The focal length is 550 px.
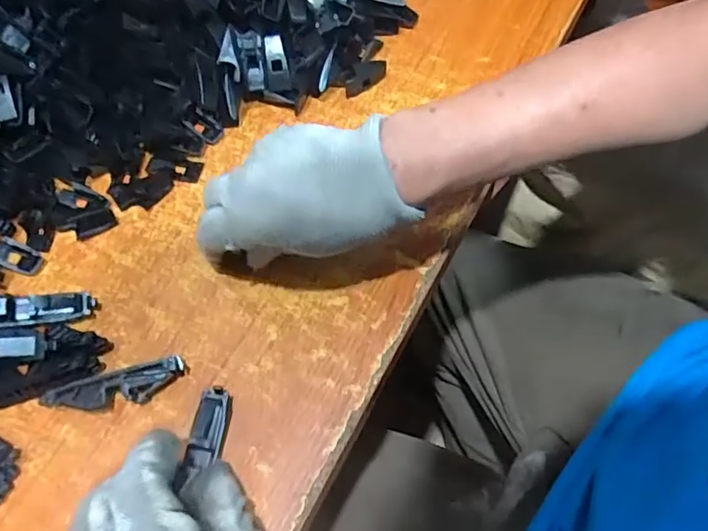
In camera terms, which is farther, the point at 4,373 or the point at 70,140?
the point at 70,140

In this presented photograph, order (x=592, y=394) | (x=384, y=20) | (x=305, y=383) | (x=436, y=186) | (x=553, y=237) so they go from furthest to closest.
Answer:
(x=553, y=237) → (x=384, y=20) → (x=592, y=394) → (x=305, y=383) → (x=436, y=186)

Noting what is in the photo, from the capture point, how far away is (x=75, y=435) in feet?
1.09

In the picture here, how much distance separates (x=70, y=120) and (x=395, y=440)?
0.35 meters

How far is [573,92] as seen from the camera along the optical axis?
289mm

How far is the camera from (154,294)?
0.37 metres

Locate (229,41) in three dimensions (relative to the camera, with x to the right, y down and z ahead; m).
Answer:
(-0.092, -0.165, 0.409)

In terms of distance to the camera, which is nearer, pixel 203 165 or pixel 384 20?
pixel 203 165

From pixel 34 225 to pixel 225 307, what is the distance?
15.3cm

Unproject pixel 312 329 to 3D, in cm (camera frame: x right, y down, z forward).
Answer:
(-2.6, 4.1, 35.1)

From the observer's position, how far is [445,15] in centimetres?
47.9

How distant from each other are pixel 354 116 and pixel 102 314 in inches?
9.20

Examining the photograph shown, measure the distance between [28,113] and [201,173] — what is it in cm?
12.6

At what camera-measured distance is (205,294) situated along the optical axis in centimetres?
36.9

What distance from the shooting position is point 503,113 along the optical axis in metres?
0.29

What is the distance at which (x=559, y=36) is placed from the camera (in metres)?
0.47

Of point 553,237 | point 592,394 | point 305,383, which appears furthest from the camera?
point 553,237

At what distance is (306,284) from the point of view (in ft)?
1.20

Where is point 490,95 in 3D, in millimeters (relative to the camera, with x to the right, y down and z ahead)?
(76, -94, 299)

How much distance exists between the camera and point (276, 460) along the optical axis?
12.41 inches

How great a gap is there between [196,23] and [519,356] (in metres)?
0.37

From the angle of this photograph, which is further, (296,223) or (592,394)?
(592,394)

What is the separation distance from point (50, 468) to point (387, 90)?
1.149 feet
